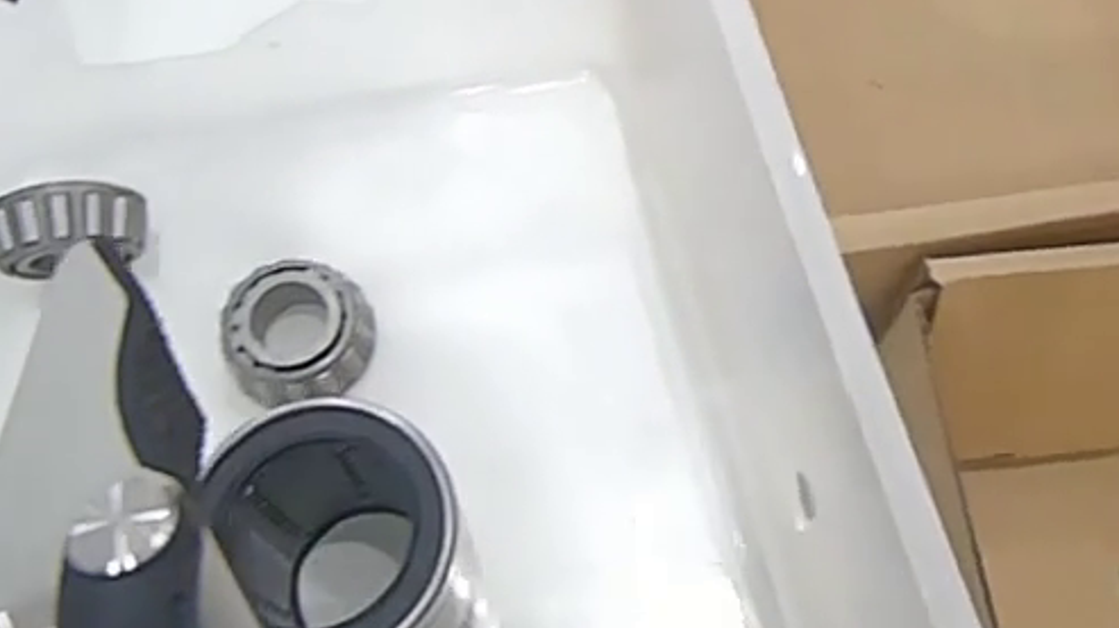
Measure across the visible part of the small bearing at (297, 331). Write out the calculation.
True size ≈ 3.7 cm
Opposite edges: (223, 344), (373, 319)
Size in the image = √((373 - 223)² + (344 - 319)²) = 152 px
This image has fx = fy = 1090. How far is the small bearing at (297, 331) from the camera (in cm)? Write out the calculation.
Distance from the camera = focal length · true size / size in the image = 1090 · 3.7 / 152 = 26.5 cm
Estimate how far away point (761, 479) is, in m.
0.265
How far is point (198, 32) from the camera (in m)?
0.281
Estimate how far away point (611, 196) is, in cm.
31.5
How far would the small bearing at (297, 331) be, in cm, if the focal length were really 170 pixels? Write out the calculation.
Distance from the camera = focal length · true size / size in the image = 170 · 3.7 / 152 = 4.1 cm
